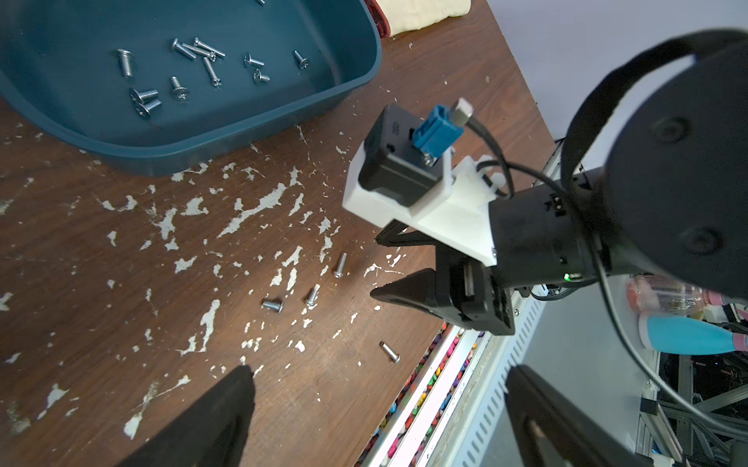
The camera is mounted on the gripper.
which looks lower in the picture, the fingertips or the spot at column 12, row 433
The spot at column 12, row 433.
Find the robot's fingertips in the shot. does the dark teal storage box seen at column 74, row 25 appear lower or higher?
Higher.
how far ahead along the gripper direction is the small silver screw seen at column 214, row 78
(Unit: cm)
18.6 centimetres.
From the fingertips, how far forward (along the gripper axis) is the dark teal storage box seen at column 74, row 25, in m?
0.157 metres.
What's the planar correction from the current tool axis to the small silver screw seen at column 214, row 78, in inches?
Left: 5.3 inches and up: 3.7 inches.
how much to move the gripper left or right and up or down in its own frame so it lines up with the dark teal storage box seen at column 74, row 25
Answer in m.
Left: 0.207 metres and up: 0.124 metres.
